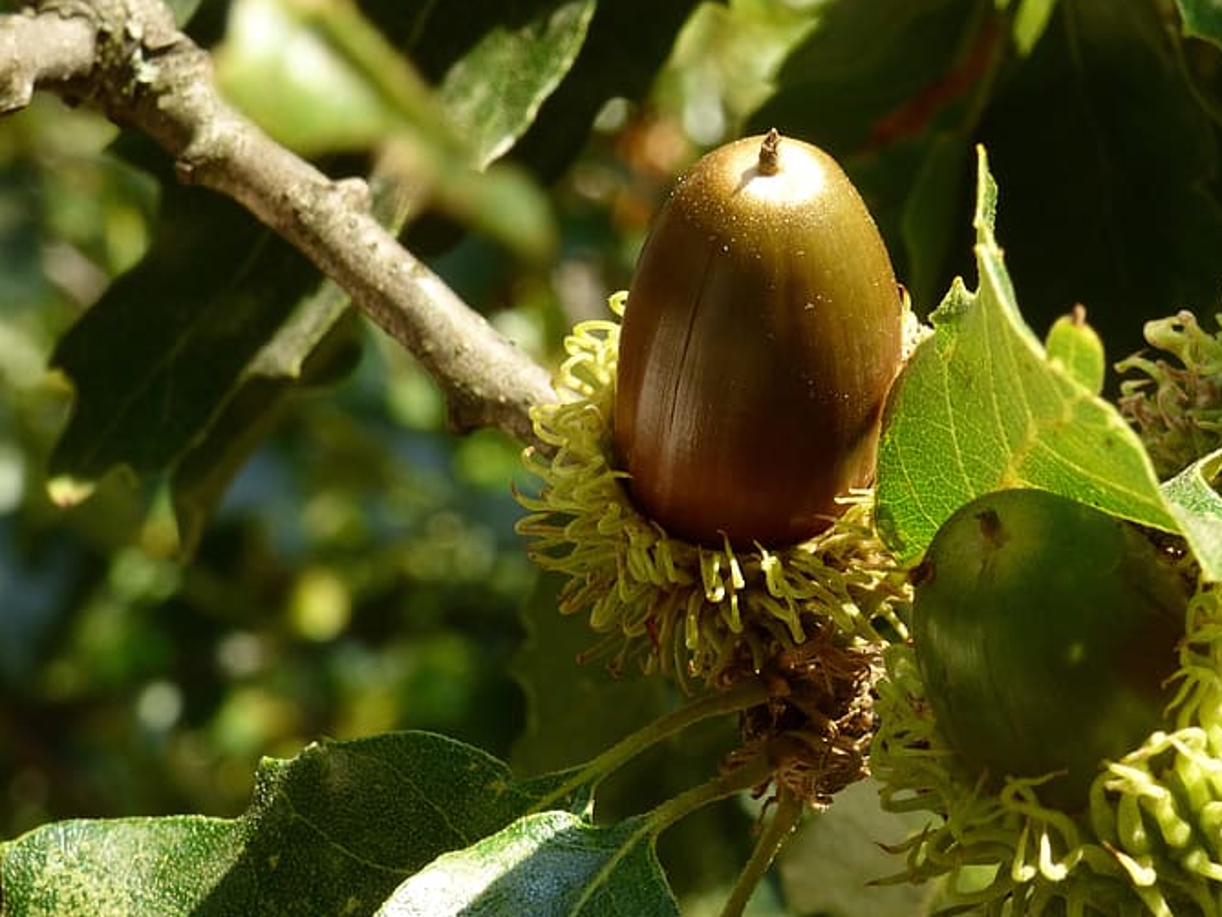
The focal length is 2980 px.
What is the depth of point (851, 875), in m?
0.29
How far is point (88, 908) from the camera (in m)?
0.21
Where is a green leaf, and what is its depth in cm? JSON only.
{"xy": [1036, 436], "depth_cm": 18.8}
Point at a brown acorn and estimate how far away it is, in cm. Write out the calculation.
Position in the image: (756, 346)
Edges: (730, 540), (785, 138)
Size in pixels = √((785 - 730)² + (540 - 138)²) = 406 px
Actual size ≈ 2.9 cm
Depth = focal length · actual size / size in pixels = 2980 · 2.9 / 406 = 21.3 cm
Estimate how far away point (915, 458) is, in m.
0.20
